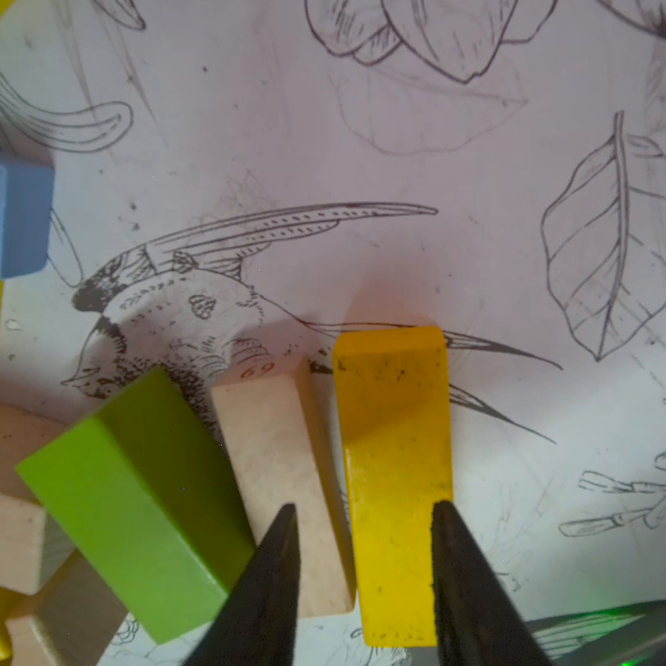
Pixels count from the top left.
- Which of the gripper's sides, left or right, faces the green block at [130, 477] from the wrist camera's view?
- left
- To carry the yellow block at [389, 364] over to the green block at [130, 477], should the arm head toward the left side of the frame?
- yes
